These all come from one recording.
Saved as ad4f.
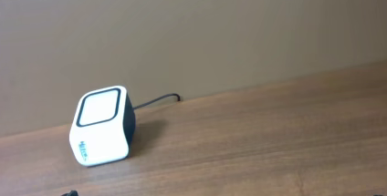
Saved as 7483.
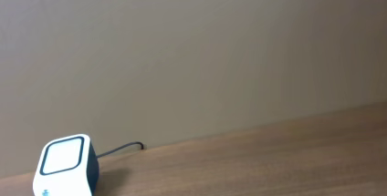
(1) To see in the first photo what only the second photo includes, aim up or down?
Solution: up
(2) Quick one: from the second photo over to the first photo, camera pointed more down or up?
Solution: down
